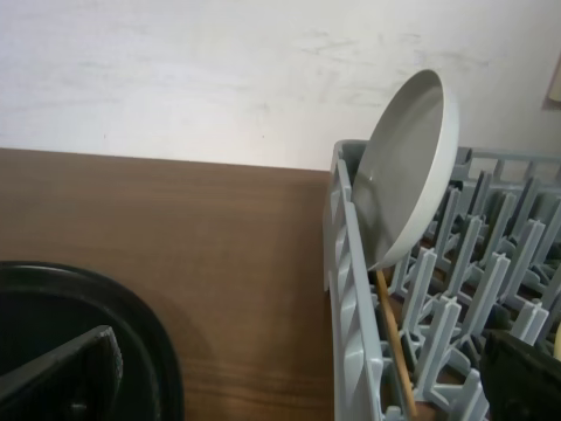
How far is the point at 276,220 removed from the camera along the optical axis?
481mm

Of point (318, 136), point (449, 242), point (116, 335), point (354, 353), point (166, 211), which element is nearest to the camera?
point (354, 353)

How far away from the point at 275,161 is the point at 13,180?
0.38 m

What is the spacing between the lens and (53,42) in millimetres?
569

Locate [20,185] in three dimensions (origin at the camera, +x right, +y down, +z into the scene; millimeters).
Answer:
(-366, -35, 548)

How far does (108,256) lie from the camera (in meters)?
0.41

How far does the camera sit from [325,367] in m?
0.29

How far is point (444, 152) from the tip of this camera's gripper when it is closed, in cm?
20.9

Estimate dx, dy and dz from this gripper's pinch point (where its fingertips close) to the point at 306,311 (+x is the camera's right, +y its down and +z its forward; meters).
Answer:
(0.020, 0.057, 0.249)

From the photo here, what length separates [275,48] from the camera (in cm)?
54.3

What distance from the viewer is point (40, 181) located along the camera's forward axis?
561mm

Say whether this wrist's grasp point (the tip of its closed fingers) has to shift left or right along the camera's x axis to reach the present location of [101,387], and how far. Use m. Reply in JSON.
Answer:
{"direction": "left", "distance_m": 0.046}

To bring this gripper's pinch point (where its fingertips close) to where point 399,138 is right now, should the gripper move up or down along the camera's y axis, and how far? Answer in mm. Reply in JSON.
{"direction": "up", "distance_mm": 107}

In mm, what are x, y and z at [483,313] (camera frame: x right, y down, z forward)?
(159, 81, 289)

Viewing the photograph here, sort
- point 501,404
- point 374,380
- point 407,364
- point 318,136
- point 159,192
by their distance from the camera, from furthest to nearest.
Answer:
1. point 318,136
2. point 159,192
3. point 407,364
4. point 374,380
5. point 501,404

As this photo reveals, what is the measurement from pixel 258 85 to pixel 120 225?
27.9cm

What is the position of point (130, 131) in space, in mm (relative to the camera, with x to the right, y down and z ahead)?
(-243, -128, 625)

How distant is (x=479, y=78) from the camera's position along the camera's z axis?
532 mm

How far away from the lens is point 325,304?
353 millimetres

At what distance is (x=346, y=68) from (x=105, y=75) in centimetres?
36.3

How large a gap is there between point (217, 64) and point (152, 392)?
45.0 cm

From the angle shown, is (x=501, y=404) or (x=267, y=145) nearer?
(x=501, y=404)

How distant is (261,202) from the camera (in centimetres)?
52.0

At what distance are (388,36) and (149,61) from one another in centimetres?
34.9

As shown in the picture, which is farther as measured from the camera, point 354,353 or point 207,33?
point 207,33

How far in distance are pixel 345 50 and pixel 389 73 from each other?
0.237 feet
